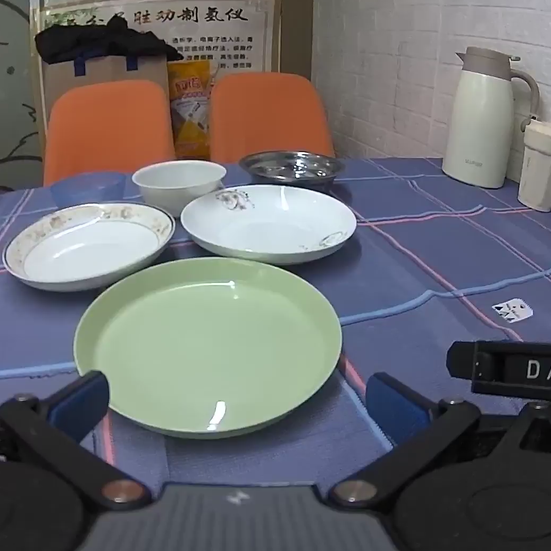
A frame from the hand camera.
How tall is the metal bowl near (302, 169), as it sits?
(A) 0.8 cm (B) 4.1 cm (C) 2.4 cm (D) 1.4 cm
(B)
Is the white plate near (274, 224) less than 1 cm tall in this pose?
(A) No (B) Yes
(A)
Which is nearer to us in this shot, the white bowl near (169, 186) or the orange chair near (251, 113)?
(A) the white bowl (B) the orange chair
(A)
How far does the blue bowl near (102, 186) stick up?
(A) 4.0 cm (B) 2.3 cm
(A)
